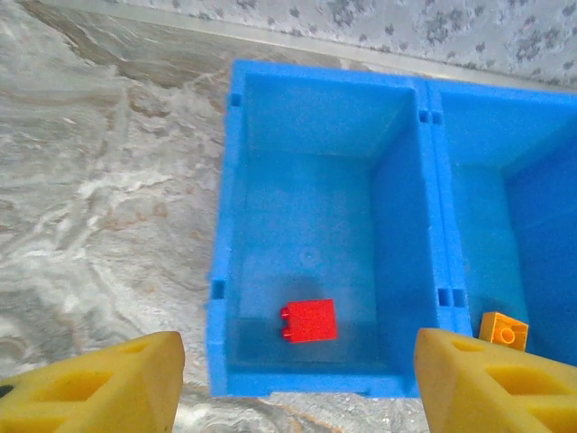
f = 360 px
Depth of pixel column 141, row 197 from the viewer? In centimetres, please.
33.9 cm
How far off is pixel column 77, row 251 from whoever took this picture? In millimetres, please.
317 mm
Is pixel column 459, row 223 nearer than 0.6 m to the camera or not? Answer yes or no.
yes
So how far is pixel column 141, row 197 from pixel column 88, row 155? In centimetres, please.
7.0 cm
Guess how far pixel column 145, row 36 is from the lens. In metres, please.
0.401 m
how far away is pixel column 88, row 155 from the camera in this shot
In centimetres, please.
34.7 cm
